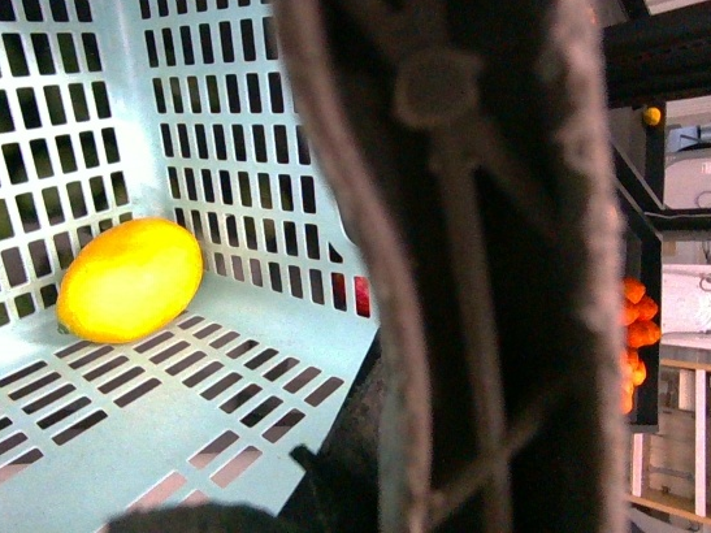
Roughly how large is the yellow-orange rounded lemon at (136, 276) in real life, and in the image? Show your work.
True size: about 8.9 cm
Edge pixels: (67, 330), (191, 234)
Size in pixels = sqrt((191 - 67)^2 + (330 - 234)^2) = 157 px
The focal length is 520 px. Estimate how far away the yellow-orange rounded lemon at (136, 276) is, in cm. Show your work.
Distance = focal length * true size / size in pixels = 520 * 8.9 / 157 = 29.5 cm
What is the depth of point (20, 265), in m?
0.287
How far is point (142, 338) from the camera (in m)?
0.308
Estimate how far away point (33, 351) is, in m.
0.296
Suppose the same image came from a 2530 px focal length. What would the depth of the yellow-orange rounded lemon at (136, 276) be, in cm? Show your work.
Distance = focal length * true size / size in pixels = 2530 * 8.9 / 157 = 143.4 cm
